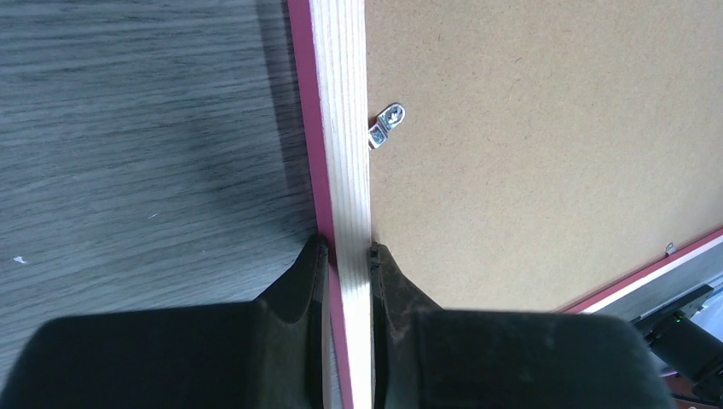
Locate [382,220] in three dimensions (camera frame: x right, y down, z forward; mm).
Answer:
(9, 6, 155)

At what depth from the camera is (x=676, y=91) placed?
0.209 metres

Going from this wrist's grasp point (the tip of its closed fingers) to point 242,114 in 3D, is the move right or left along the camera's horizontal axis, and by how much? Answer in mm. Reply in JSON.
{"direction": "left", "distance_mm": 33}

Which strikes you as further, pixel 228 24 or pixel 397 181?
pixel 397 181

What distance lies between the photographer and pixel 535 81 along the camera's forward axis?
0.154 m

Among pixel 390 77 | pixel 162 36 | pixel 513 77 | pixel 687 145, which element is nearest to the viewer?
pixel 162 36

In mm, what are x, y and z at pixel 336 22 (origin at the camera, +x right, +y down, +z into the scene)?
(-7, -51, 103)

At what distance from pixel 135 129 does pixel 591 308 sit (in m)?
0.354

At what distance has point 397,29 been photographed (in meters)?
0.115

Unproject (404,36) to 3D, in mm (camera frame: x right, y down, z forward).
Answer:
(14, -54, 117)

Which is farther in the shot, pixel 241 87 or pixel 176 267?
pixel 176 267

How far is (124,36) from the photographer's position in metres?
0.089

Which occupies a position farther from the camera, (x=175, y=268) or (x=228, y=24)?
(x=175, y=268)

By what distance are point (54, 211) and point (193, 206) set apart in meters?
0.036

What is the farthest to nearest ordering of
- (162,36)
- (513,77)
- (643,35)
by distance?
(643,35) > (513,77) > (162,36)

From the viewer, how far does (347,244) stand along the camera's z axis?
0.145 m

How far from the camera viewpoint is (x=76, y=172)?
0.100m

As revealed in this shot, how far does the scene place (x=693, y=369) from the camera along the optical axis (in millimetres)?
433

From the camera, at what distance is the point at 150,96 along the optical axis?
0.098 metres

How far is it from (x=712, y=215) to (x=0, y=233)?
501 millimetres

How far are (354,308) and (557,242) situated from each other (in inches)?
5.84

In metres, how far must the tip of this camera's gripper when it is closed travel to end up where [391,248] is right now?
0.025

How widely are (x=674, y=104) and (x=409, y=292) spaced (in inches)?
9.01

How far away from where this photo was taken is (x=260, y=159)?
0.401ft

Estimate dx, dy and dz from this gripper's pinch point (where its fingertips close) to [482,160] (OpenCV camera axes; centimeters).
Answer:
(5.7, -3.8, 1.5)

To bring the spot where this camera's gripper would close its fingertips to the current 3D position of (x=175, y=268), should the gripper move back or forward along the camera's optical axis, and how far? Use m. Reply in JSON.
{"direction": "back", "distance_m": 0.020}

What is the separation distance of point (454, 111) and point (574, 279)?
0.208 metres
